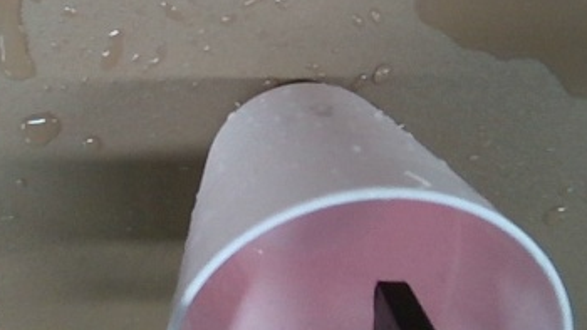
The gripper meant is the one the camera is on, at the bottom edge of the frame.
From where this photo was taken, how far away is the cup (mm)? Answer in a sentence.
The distance from the camera to the cup is 115 mm.
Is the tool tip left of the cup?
yes
